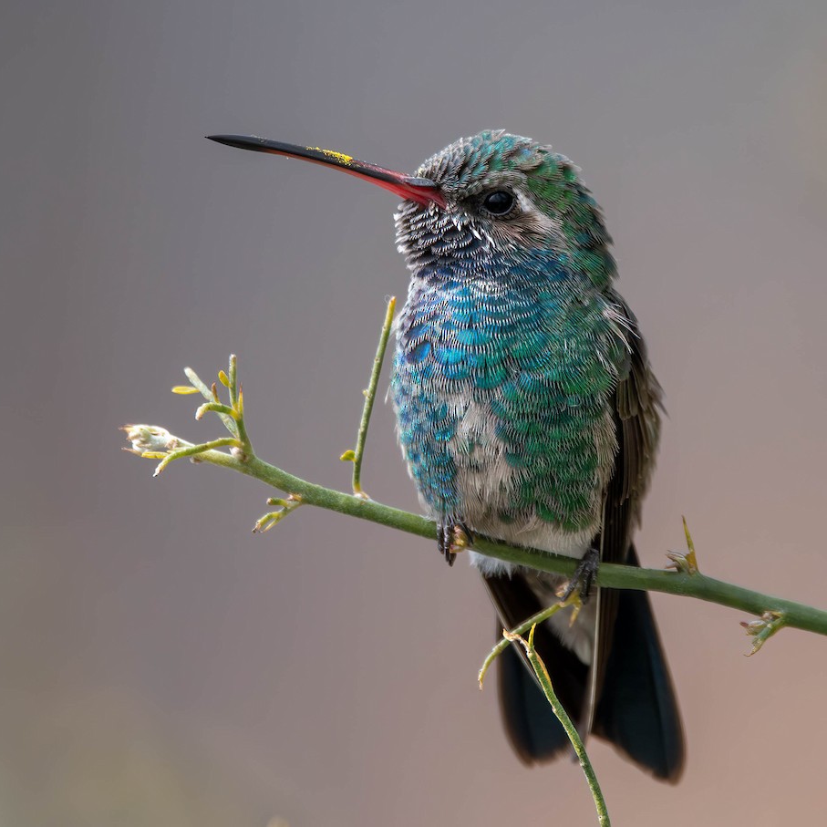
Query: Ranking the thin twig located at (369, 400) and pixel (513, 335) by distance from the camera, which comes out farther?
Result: pixel (513, 335)
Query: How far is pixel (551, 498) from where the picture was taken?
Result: 0.18 metres
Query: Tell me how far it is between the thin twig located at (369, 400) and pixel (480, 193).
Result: 0.05 metres
